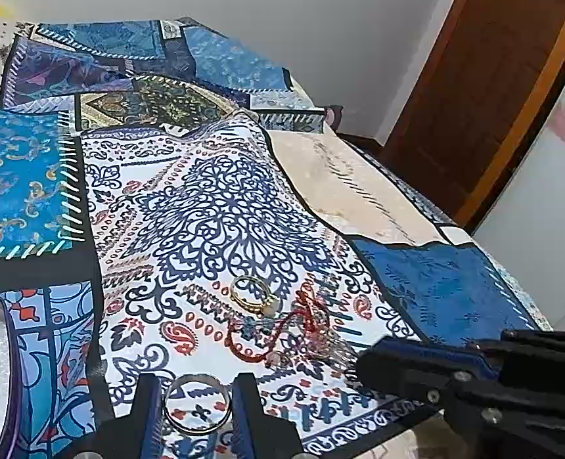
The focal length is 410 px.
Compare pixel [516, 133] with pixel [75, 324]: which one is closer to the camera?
pixel [75, 324]
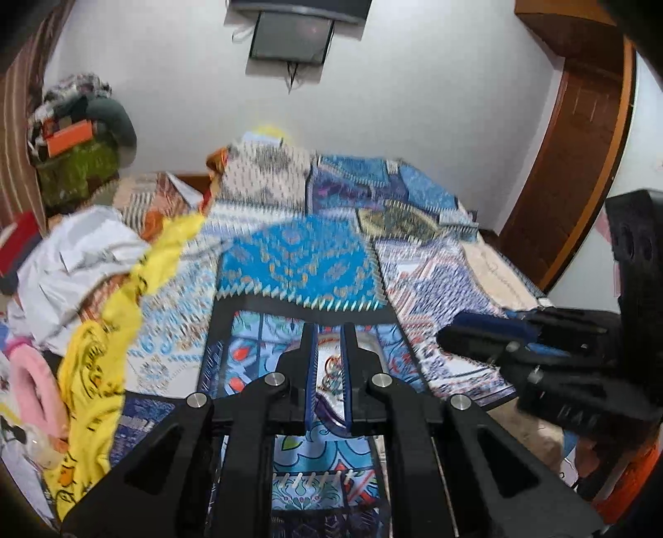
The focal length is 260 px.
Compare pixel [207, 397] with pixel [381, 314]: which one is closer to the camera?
pixel [207, 397]
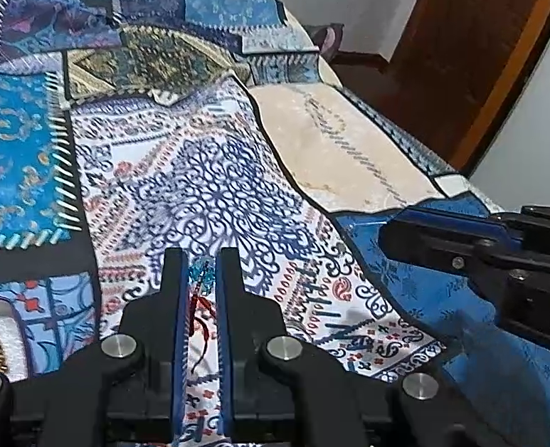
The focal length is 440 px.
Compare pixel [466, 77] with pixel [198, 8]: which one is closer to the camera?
pixel [198, 8]
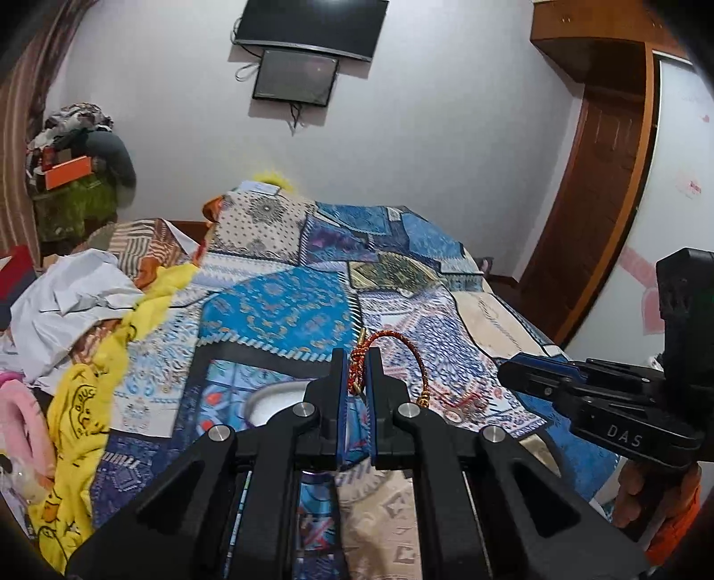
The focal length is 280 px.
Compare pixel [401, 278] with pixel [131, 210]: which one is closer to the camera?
pixel [401, 278]
